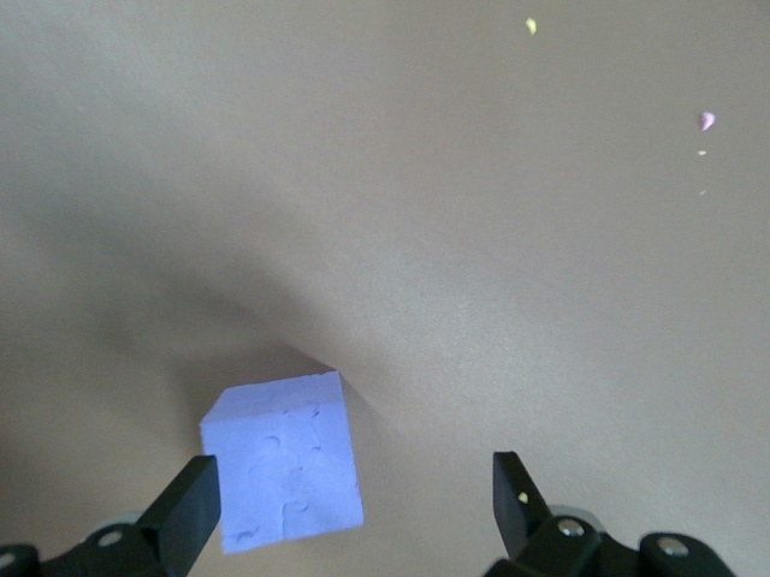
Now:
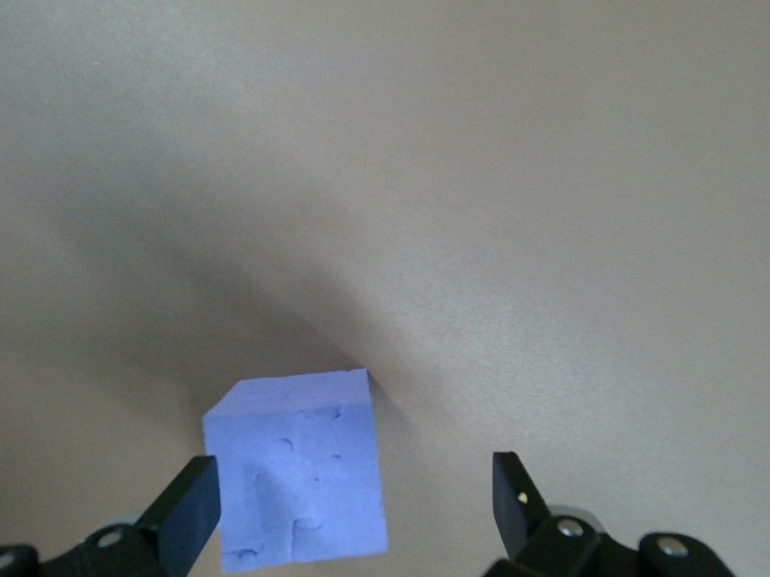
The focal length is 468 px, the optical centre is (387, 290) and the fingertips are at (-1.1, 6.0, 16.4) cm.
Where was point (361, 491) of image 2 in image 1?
[339, 475]
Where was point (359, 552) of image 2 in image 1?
[339, 527]
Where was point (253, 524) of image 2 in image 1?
[249, 510]
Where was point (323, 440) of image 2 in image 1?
[304, 435]
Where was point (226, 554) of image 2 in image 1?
[227, 537]
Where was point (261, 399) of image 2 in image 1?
[249, 404]
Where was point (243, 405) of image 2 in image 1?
[234, 410]
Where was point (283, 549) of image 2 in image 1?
[275, 530]
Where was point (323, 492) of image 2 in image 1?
[307, 479]
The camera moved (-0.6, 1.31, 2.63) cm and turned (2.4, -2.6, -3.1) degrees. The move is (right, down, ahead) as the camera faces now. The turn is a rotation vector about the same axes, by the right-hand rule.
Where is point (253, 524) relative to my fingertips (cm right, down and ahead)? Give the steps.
In image 1: (249, 510)
Lens distortion: small
Corrected for the turn = (249, 510) rotated by (-2.4, 2.6, 3.1) degrees = (257, 524)
Disparity in x = 257 - 253 = 4 px, too small to triangulate
Depth by eye: about 17.5 cm
Right of the camera: about -5.1 cm
Down from the camera: about 8.9 cm
From the fingertips = (right, down, depth) - fingertips = (-5.1, 8.9, 17.5) - (-1.1, 6.0, 16.4) = (-4.0, 2.9, 1.1) cm
Between the fingers? no
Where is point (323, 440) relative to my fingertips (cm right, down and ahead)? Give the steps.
In image 1: (304, 435)
Lens distortion: small
Corrected for the turn = (304, 435) rotated by (-2.4, 2.6, 3.1) degrees = (316, 451)
Disparity in y = 451 - 440 = 11 px
Pixels from centre = 451 - 290 = 161 px
Depth = (focal length * move down - pixels from centre * move ahead) / disparity = (468 * 1.31 - 161 * 2.63) / 11 = (613.08 - 423.43) / 11 = 189.65 / 11 = 17.2 cm
Right of the camera = (x - centre x) * depth / focal length = (323 - 387) * 17.2 / 468 = -2.4 cm
Down from the camera = (y - centre y) * depth / focal length = (440 - 290) * 17.2 / 468 = 5.5 cm
From the fingertips = (right, down, depth) - fingertips = (-2.4, 5.5, 17.2) - (-1.1, 6.0, 16.4) = (-1.3, -0.5, 0.8) cm
Between the fingers? maybe
